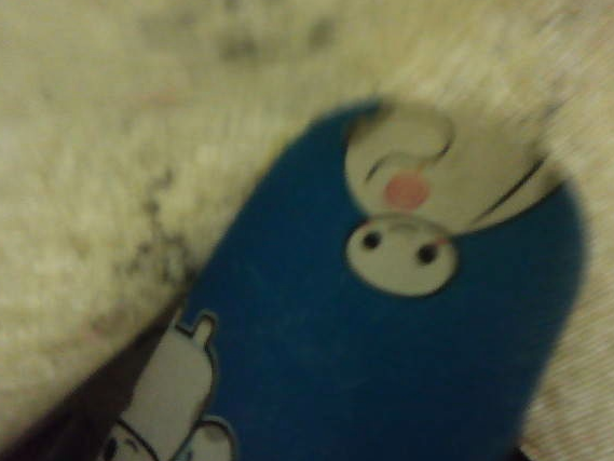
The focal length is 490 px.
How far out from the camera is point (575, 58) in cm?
10.4

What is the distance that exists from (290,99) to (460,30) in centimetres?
4.0

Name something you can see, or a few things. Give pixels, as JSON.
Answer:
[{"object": "blue glasses case", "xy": [400, 337]}]

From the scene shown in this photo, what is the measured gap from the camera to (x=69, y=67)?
110 millimetres

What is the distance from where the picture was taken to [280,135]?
0.352ft

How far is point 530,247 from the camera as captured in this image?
0.097m

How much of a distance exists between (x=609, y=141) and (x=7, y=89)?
13.1 centimetres

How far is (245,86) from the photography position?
4.26 inches

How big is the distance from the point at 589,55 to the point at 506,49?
0.70 inches

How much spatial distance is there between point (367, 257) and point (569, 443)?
5.5 centimetres

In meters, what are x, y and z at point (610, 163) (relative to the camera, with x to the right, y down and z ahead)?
(0.064, -0.014, 0.102)

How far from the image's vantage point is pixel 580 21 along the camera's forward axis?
0.105 m

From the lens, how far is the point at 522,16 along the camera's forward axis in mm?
106

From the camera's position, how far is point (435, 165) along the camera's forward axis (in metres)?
0.100

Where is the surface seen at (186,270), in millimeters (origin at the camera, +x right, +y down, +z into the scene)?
(-26, 8, 105)
